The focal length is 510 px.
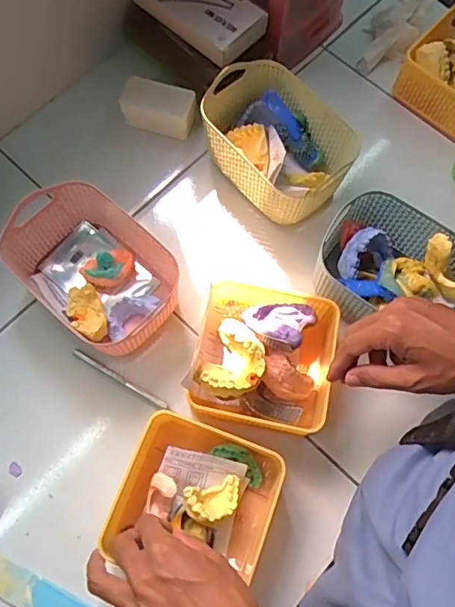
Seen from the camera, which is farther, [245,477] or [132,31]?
[132,31]

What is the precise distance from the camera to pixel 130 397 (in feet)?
1.74

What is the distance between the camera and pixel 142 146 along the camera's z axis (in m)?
0.65

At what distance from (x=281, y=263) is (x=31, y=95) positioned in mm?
395

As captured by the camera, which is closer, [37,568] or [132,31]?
[37,568]

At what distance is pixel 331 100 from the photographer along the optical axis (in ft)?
2.32

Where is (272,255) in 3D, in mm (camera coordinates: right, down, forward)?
(52, -55, 588)

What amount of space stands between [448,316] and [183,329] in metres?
0.27

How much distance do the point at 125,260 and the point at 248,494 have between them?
27.4cm

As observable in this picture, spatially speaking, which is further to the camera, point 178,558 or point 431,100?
point 431,100

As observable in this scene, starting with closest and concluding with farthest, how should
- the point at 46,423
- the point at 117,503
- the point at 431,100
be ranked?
the point at 117,503, the point at 46,423, the point at 431,100

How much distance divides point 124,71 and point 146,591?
1.883 ft

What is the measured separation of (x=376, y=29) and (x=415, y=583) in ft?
2.18

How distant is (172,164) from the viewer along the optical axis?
2.109ft

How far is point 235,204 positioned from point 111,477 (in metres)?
0.33

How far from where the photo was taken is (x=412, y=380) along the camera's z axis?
0.40 meters

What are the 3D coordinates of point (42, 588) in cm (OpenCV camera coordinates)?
(-16.9, 26.1, 47.6)

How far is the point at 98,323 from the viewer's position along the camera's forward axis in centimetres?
52.7

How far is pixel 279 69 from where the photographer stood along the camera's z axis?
570 mm

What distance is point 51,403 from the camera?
53.0 cm

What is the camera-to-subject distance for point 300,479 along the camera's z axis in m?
0.51

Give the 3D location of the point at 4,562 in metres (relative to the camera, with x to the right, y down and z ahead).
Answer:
(-0.205, 0.239, 0.478)

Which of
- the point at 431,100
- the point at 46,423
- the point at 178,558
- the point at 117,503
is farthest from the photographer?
the point at 431,100
